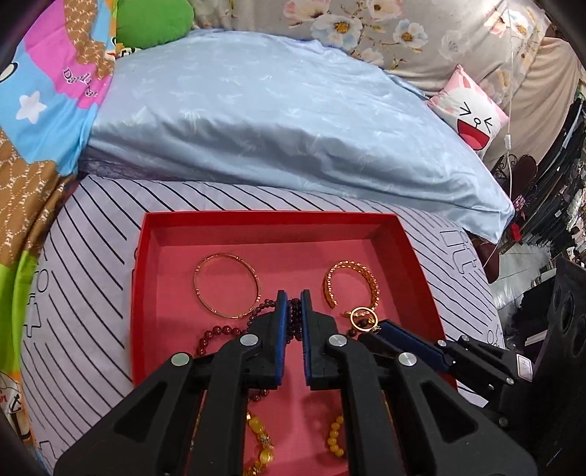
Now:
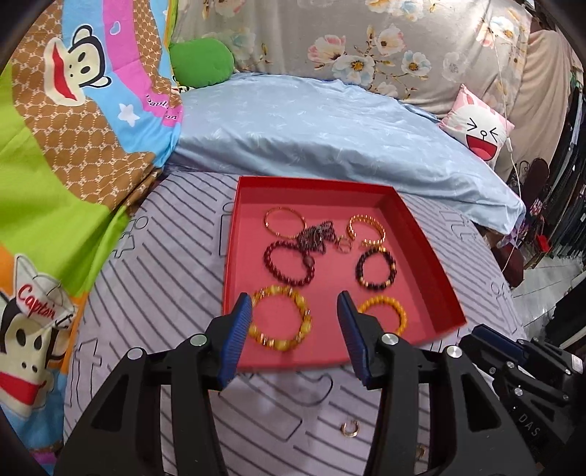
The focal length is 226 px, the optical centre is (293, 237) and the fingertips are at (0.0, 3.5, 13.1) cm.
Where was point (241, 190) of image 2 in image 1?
[152, 233]
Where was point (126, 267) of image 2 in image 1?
[38, 353]
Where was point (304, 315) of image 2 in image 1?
[263, 442]
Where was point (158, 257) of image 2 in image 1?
[65, 344]
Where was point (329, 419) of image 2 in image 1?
out of view
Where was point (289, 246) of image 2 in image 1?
[233, 335]
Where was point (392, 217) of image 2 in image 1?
[387, 255]
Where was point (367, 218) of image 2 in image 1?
[353, 264]
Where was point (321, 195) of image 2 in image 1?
[285, 228]
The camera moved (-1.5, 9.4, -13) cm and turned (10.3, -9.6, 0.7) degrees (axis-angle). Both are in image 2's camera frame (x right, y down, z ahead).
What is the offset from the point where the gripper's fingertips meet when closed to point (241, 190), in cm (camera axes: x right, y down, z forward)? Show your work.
In image 1: (152, 233)
Lens distortion: noticeable, but triangulation still works here
With the camera's turn undone = (152, 233) rotated by (-10.3, 9.6, -0.7) degrees = (199, 274)
Parallax in y = 274 − 190 = 84 px
Pixels from centre = 274 − 237 = 37 px
Depth = (focal length × move down − pixels from centre × move ahead) ÷ parallax = (226 × 9.4 − 37 × (-13)) ÷ 84 = (2124.4 − (-481)) ÷ 84 = 2605.4 ÷ 84 = 31.0 cm
Right of the camera ≈ -7.4 cm
Down from the camera ≈ -6.7 cm
From the fingertips = (right, down, depth) − fingertips = (-7.4, -6.7, 31.0) − (0.0, 3.5, 13.1) = (-7.4, -10.2, 17.9) cm
Is that point where the fingertips would close? no
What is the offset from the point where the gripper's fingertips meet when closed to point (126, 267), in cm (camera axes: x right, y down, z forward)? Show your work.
In image 1: (38, 353)
Lens distortion: too large to triangulate
Depth ≈ 22.6 cm
Right of the camera ≈ -21.2 cm
Down from the camera ≈ 3.8 cm
From the fingertips = (right, down, depth) − fingertips = (-21.2, 3.8, 22.6) − (0.0, 3.5, 13.1) = (-21.2, 0.3, 9.5) cm
Is that point where the fingertips would close? no
